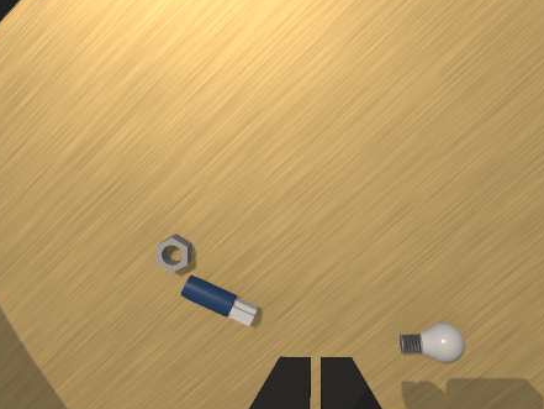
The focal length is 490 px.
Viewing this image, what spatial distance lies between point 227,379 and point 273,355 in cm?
3.5

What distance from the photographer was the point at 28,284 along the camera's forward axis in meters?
0.323

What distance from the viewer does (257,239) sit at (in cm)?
30.3

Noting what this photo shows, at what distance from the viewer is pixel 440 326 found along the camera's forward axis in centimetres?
28.6

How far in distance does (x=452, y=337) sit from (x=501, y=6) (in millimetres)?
192

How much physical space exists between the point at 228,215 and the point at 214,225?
11 mm

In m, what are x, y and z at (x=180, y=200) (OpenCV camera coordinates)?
(-0.056, -0.002, 0.303)

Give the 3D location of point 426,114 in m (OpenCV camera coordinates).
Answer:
(0.091, -0.053, 0.280)

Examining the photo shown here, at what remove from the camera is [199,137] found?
295mm

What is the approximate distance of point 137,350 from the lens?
32.4cm

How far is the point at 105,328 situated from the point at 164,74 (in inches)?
6.53

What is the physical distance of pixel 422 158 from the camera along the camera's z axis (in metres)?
0.284

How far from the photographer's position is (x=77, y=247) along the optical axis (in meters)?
0.315

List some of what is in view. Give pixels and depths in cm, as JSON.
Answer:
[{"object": "bulb", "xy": [434, 342], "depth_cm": 28.2}, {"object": "plug", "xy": [218, 300], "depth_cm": 29.8}, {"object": "nut", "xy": [167, 260], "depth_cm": 30.5}]

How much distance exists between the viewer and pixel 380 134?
0.932 feet
